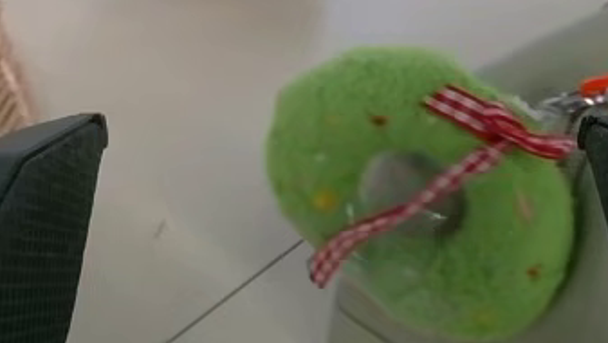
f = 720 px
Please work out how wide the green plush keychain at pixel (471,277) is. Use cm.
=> About 7.0 cm.
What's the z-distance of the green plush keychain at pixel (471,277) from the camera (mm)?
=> About 150 mm.
